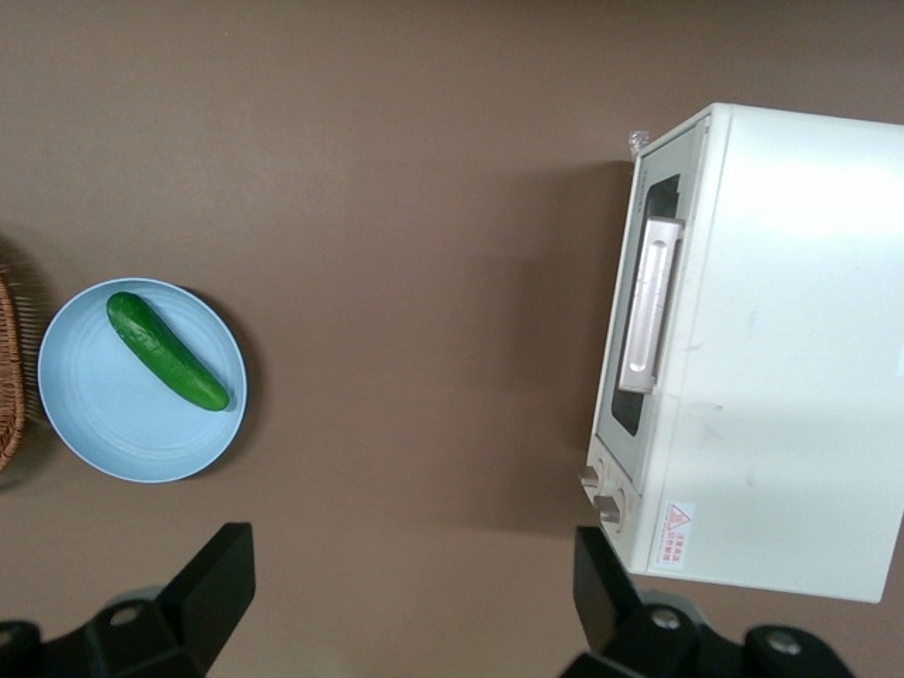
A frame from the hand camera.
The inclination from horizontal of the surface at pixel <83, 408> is 22 deg.
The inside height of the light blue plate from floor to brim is 2cm.
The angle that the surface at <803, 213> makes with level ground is 2 deg.
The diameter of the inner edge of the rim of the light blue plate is 21cm.
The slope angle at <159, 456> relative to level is 22 deg.
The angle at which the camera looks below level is 83 deg.
